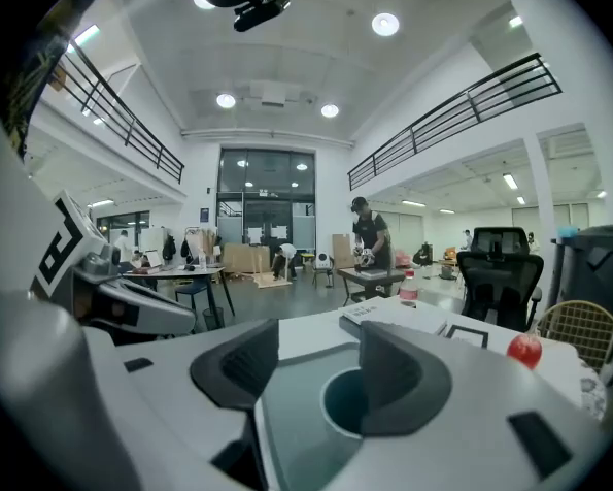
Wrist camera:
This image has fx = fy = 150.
Distance of point (304,300) from camera < 500cm?
Answer: Yes
How far is point (377,144) from where the picture was taken? No need to be exact. Answer in a sentence.
Answer: Point (377,144) sits about 393cm away.
Find the real distance, not the image one, between point (333,211) and point (433,231). No need to be exact. Tell me briefly.
Answer: Around 409cm.
How far does the camera sit from point (290,346)? No need to be exact. Tell me briefly.
Answer: Depth: 36cm.
How much more remote from the camera is point (433,231) than point (447,160)? No need to be exact. Answer in a sentence.
Answer: Point (433,231) is 315cm farther back.
Please tell me the depth of point (333,211) as seen from the camera. No need to be exact. Tell me briefly.
Answer: Close to 563cm.
what depth is point (393,281) at
No need to be exact. Tell me briefly.
Answer: 135cm, roughly.
